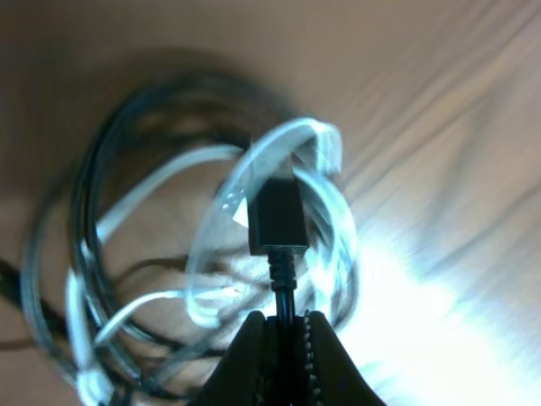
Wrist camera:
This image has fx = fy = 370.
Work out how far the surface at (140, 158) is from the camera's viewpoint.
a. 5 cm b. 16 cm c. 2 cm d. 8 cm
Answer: b.
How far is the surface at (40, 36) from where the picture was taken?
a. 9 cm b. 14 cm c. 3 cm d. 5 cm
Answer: b.
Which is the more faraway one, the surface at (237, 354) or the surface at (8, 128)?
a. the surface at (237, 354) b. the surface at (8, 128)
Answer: b.
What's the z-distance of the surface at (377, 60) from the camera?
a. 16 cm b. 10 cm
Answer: a.
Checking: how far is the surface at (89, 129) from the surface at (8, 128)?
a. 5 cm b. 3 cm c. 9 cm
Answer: b.
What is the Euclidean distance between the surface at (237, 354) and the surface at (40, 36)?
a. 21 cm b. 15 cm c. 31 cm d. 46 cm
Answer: b.
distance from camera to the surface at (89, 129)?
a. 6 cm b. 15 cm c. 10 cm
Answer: b.
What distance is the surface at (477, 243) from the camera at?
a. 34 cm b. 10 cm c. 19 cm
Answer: c.
